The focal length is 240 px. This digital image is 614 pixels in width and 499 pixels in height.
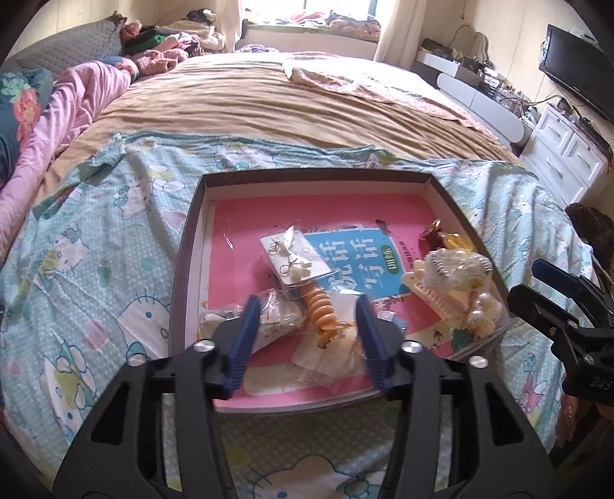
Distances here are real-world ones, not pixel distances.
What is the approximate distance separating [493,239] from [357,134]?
311 millimetres

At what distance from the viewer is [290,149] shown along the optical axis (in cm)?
34.9

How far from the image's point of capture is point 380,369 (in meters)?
0.073

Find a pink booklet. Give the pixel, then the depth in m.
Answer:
(315,215), 0.260 m

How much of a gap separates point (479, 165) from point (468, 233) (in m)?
0.308

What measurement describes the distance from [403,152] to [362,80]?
1.961 ft

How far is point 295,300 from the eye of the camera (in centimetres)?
17.1

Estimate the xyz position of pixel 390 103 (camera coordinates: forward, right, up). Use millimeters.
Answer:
(576, 249, 420)

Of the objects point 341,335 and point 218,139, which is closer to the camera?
point 341,335

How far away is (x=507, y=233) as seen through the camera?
0.279 m

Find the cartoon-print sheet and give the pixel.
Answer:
[96, 238]

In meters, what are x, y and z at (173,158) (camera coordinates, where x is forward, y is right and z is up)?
(0.316, -0.212, 0.138)

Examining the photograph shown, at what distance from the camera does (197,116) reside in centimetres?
42.5

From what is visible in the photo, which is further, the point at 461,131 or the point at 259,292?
the point at 461,131

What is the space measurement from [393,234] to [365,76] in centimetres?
90.9

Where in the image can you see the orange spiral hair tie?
(324, 311)

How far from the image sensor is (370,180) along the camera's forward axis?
11.17 inches

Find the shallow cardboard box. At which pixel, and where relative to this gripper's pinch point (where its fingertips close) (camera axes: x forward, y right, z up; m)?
(184,246), offset (0.048, -0.101, 0.034)

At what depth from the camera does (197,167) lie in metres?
0.304

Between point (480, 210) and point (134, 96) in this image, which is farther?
point (134, 96)

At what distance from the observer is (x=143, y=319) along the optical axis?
0.163 meters
